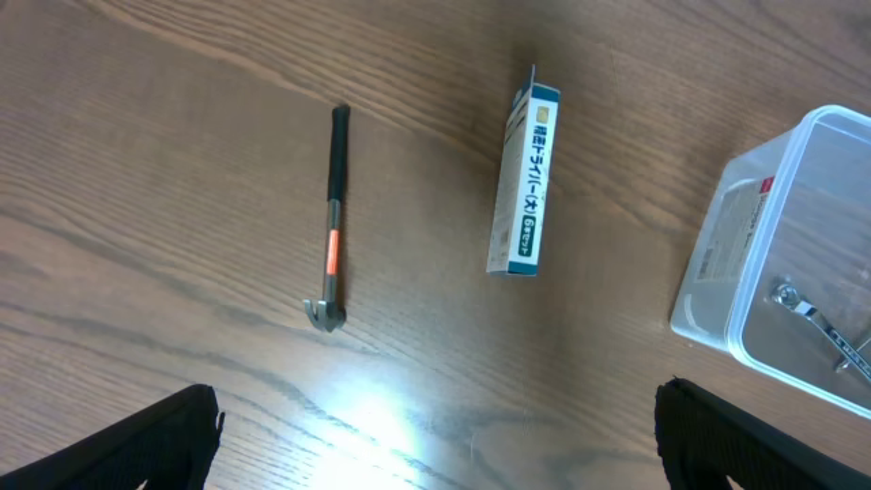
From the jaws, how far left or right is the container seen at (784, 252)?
Just about 30.4 cm right.
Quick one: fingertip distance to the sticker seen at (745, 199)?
My estimate: 34.8 cm.
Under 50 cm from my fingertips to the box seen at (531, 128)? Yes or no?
Yes
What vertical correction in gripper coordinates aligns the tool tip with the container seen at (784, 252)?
It's 10.2 cm down in the gripper's frame.
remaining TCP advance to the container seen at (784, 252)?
27.2 cm along the approach axis.
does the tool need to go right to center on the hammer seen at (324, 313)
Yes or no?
No
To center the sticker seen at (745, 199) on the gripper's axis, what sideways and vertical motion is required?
Go 23.7 cm right and 4.5 cm down.
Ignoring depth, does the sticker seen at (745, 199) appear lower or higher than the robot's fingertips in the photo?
The sticker seen at (745, 199) is higher in the photo.
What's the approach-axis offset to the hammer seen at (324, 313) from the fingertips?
The hammer seen at (324, 313): 19.7 cm.
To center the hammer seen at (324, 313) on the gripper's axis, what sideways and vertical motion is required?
Move 8.3 cm left and 11.4 cm down.
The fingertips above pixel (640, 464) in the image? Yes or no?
Yes.
